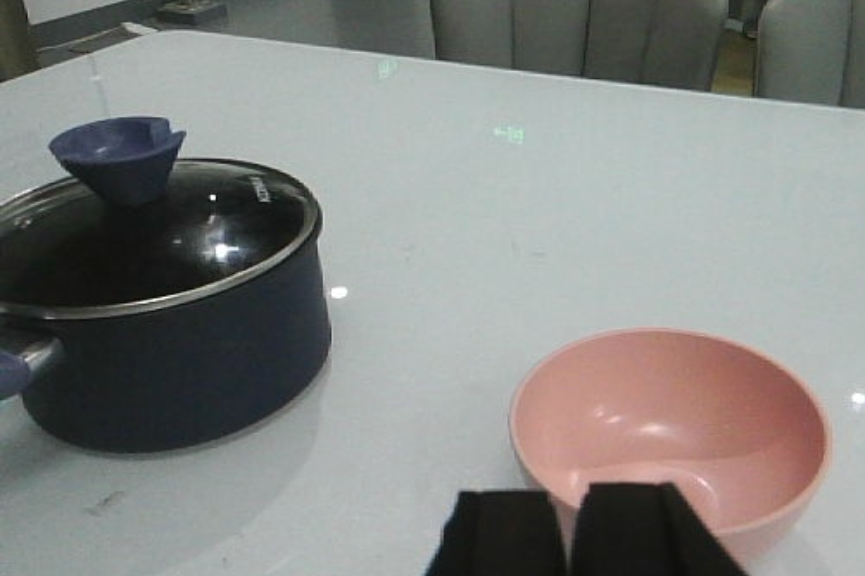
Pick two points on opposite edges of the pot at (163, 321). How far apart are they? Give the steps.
Actual size: about 13.6 cm
Edge pixels: (164, 180), (164, 449)
Size in the image = 449 - 180 = 269 px
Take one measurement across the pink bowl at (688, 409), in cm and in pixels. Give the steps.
Actual size: about 13.1 cm
Edge pixels: (510, 414), (825, 462)
Size in the image = sqrt((825 - 510)^2 + (462 - 414)^2) = 319 px
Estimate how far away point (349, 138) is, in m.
0.792
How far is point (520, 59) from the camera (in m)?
1.384
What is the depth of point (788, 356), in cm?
49.4
